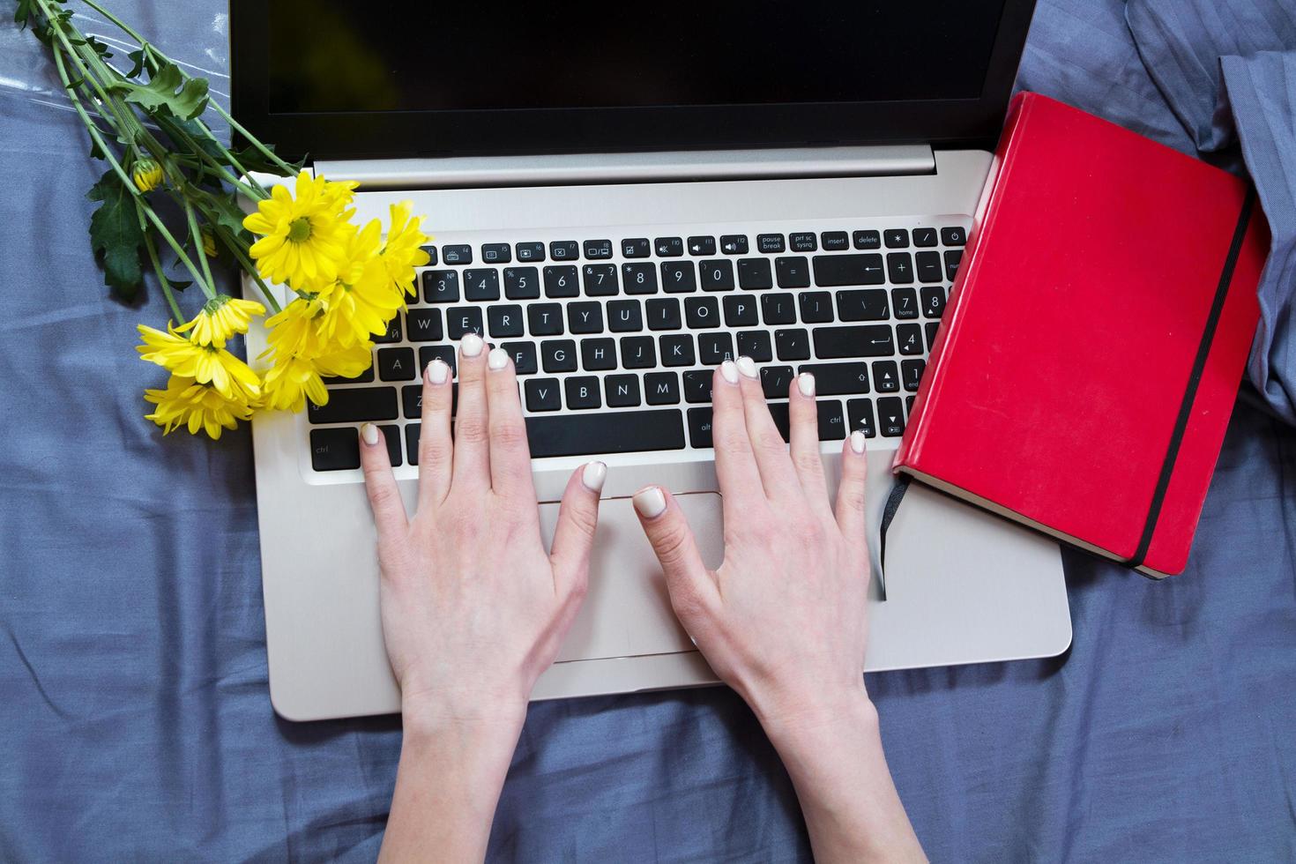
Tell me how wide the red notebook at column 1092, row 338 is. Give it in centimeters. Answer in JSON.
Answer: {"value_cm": 15.1}
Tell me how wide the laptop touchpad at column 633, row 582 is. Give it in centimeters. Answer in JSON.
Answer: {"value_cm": 9.2}
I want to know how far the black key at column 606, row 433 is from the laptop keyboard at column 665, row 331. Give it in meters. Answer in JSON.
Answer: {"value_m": 0.059}
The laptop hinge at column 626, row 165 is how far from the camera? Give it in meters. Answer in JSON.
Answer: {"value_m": 0.757}
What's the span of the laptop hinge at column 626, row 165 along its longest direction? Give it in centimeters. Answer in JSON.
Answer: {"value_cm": 30.7}
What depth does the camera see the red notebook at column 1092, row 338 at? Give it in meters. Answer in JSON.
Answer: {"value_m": 0.758}
